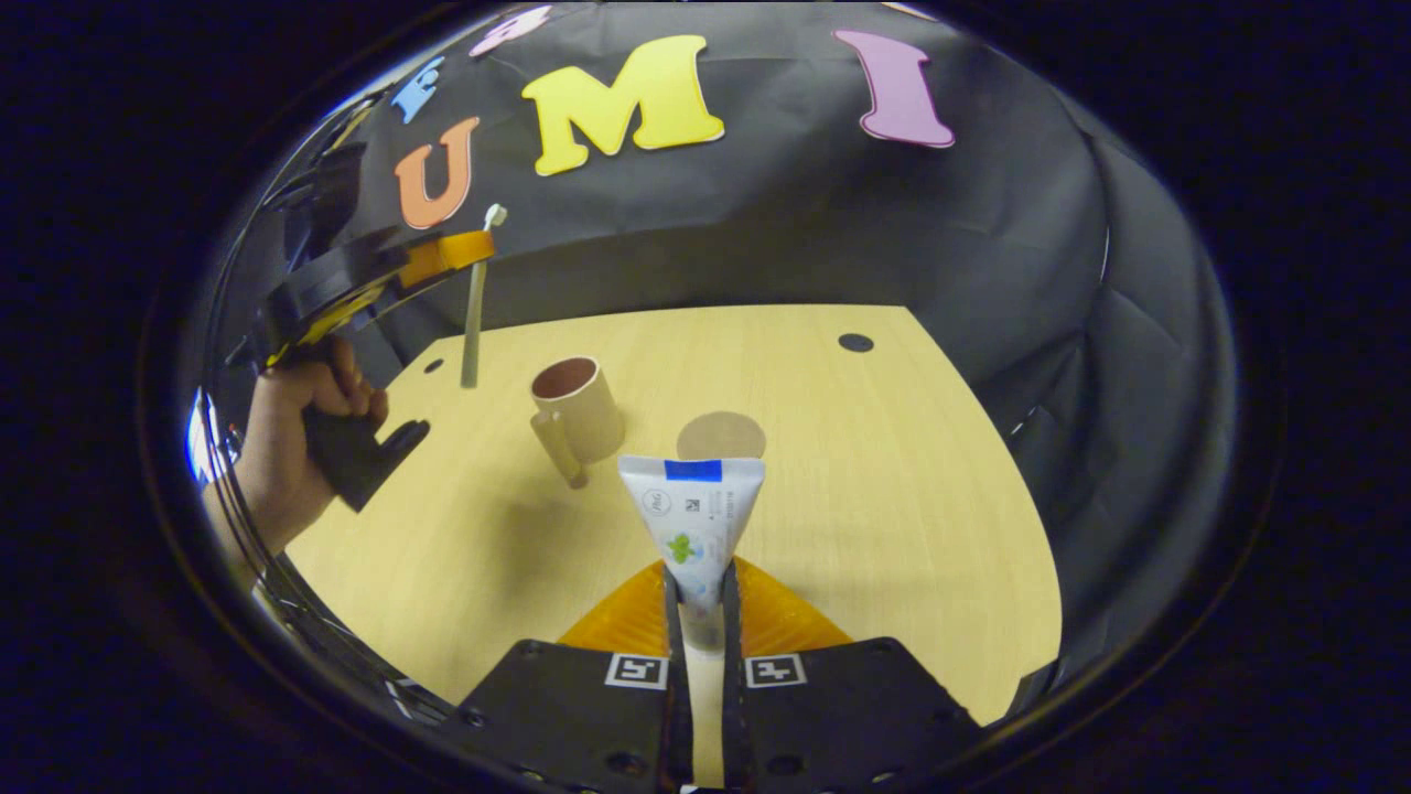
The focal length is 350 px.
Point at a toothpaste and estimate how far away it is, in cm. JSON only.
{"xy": [690, 523], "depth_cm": 11.4}
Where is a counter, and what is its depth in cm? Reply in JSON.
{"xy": [883, 495], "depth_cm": 28.5}
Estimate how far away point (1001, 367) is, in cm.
53.7
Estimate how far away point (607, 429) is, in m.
0.34
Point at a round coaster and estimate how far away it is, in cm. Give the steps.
Location: (722, 433)
Opposite edges: (679, 435), (765, 435)
Span in pixels = 765 - 679 = 86 px
Physical span: about 8.9 cm
Depth = focal length * physical span / span in pixels = 350 * 8.9 / 86 = 36.2 cm
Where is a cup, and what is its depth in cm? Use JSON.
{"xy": [579, 406], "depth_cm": 29.9}
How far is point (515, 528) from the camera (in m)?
0.29
